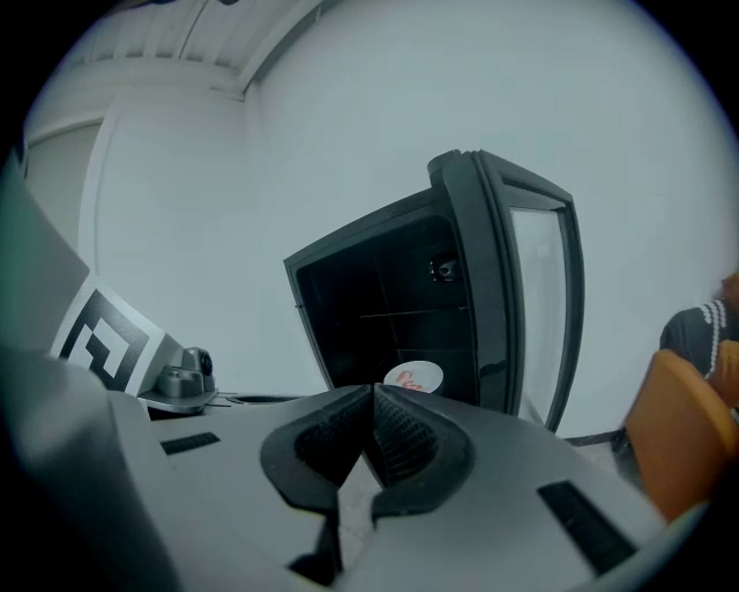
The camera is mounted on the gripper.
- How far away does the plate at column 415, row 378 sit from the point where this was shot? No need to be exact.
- Around 428 millimetres.
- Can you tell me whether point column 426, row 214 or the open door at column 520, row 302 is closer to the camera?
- Pretty sure it's the open door at column 520, row 302.
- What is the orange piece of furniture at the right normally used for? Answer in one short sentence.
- It is a chair, used for sitting on.
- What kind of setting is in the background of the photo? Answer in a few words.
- A room with plain white walls
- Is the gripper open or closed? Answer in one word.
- Closed
